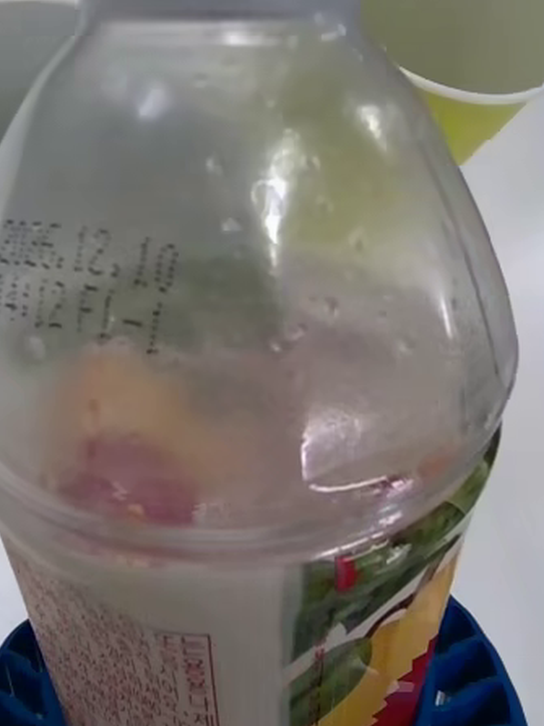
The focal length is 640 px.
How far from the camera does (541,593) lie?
1.707 ft

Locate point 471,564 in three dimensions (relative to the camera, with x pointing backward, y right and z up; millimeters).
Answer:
(-512, 162, -164)

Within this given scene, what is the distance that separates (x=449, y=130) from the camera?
0.406m

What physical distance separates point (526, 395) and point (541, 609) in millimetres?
189

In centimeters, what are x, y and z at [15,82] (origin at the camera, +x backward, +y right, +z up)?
(-34.2, -13.6, 14.9)

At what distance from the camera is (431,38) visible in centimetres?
51.7

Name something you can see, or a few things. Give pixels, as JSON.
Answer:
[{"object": "plastic bottle", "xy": [233, 414]}]

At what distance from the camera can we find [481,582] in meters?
0.509

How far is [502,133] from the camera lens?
71.4 cm

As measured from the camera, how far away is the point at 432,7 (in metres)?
0.505

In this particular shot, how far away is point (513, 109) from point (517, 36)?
10.2 cm

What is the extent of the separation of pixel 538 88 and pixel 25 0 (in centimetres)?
29.6

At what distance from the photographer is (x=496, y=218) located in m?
0.665

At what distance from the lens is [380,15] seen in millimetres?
518
